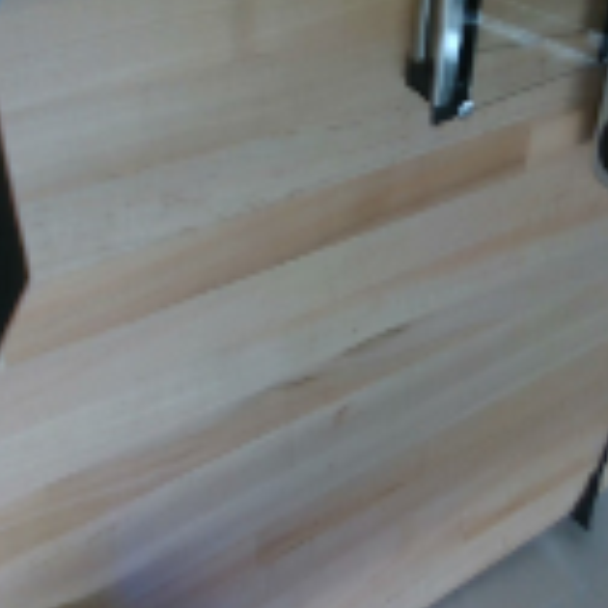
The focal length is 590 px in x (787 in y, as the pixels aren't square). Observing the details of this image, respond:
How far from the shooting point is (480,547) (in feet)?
2.25

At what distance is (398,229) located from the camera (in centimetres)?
44.6

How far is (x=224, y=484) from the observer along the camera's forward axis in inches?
18.28

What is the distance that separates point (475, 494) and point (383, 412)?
7.21 inches

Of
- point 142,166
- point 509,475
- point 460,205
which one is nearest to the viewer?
point 142,166

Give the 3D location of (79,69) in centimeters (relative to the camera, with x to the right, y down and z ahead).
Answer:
(-11.5, -9.0, 30.8)

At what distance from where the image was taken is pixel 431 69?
0.38 meters

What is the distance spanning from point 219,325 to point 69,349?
0.311ft

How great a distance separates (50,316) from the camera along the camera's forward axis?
34.9cm

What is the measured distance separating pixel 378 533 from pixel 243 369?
0.23 m

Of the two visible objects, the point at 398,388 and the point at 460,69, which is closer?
the point at 460,69

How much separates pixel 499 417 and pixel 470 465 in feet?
0.16

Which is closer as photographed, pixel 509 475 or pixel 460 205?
pixel 460 205

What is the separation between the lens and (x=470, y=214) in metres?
0.47

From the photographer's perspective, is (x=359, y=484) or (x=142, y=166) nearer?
(x=142, y=166)

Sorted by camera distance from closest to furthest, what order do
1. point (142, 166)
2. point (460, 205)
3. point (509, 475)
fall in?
point (142, 166) < point (460, 205) < point (509, 475)

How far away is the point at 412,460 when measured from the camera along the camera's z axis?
564mm

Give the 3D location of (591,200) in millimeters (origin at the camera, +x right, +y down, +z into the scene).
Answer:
(256, -69, 536)

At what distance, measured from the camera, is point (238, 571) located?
0.51 meters

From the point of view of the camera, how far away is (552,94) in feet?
1.52

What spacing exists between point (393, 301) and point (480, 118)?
4.76 inches

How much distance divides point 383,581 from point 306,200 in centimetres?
35.7

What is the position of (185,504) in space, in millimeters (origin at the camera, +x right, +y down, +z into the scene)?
(-89, 113, 452)
